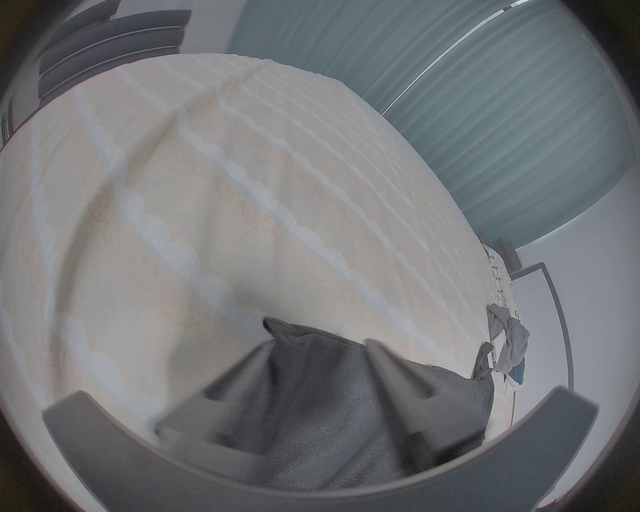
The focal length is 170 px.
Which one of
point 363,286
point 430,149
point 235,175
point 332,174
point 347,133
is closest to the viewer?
point 235,175

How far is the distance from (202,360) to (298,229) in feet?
0.359

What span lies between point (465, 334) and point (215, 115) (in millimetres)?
511

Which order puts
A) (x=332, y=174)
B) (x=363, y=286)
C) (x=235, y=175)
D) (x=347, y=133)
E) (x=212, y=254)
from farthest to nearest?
(x=347, y=133), (x=332, y=174), (x=363, y=286), (x=235, y=175), (x=212, y=254)

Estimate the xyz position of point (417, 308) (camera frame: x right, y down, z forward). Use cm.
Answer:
(11.9, 6.3, 18.6)

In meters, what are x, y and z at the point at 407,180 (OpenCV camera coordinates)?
(0.216, -0.185, 0.375)

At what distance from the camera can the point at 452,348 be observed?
0.205 m

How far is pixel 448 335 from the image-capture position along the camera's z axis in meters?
0.211

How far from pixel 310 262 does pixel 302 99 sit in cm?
35.1

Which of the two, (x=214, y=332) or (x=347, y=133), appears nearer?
(x=214, y=332)

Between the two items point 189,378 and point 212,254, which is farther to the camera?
point 212,254

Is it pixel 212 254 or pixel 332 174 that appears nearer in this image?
pixel 212 254

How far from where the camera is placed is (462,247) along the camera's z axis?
0.476m

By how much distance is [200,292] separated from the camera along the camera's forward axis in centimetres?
8.4

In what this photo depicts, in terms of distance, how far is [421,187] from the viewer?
1.443ft

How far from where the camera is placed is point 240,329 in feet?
0.288

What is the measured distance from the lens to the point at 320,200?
0.544ft

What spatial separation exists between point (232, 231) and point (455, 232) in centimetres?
65.7

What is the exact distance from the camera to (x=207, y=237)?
0.096m

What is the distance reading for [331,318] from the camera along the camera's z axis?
0.121 meters

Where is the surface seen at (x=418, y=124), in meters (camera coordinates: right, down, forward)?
(0.684, -0.902, 0.903)

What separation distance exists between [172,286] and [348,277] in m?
0.126

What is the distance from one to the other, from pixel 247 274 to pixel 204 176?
0.083 meters
